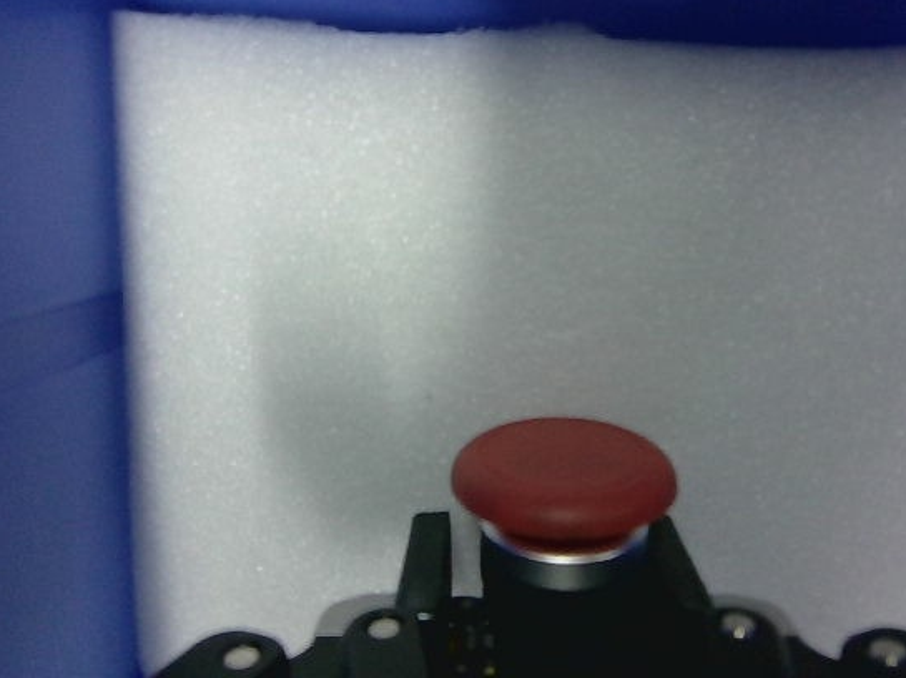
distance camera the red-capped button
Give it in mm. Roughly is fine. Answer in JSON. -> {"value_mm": 126}
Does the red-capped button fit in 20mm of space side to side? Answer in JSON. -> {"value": false}
